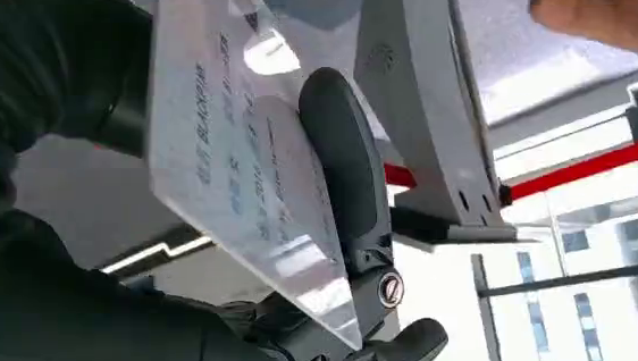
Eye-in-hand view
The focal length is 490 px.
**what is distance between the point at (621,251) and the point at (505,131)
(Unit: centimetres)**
They're about 123.4 centimetres apart.

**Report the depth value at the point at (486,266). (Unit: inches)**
About 167.2 inches.

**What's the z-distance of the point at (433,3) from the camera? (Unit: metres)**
The camera is 1.425 metres from the point at (433,3).

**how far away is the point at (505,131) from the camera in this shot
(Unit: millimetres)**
It's about 3715 millimetres away.

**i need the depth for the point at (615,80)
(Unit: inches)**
Around 121.8 inches.

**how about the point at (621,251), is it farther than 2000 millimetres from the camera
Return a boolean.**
true

